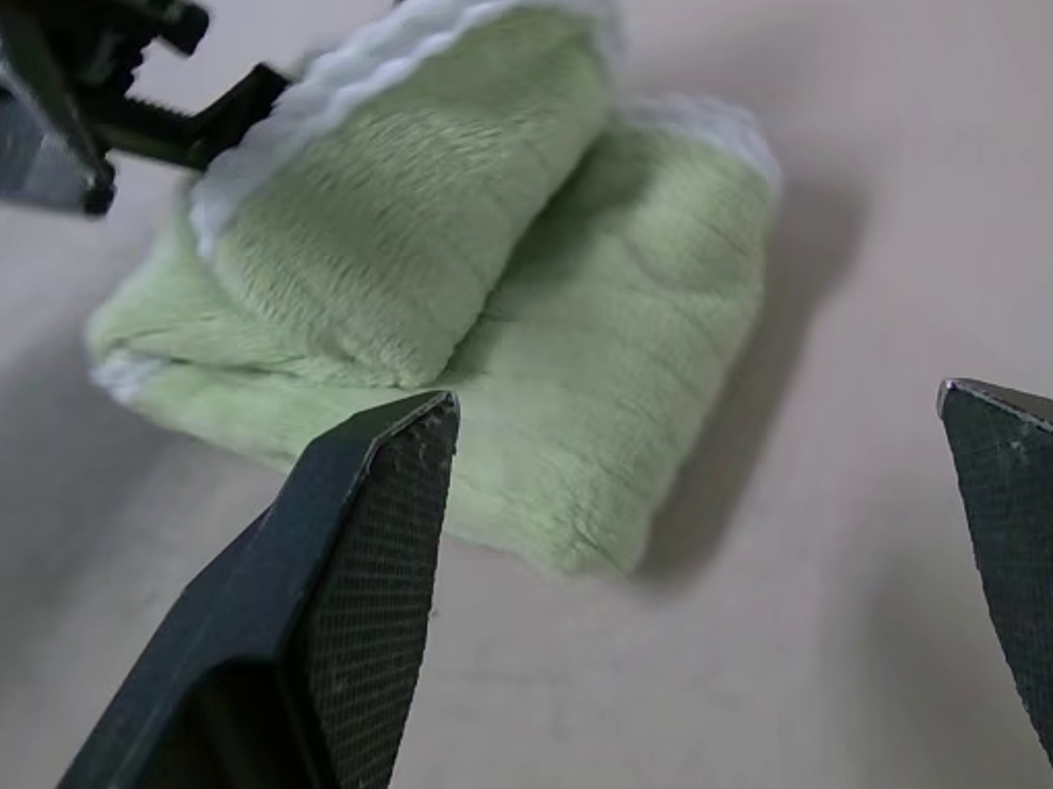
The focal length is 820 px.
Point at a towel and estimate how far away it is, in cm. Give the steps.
Pixel: (453, 211)
Edge pixels: (249, 136), (728, 364)
Size in the image = √((728 - 249)² + (364 - 136)²) = 530 px
Physical size ≈ 10.2 cm
Depth = focal length × physical size / size in the image = 820 × 10.2 / 530 = 15.8 cm
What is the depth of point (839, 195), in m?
0.191
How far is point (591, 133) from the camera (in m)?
0.179
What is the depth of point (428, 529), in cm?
8.9
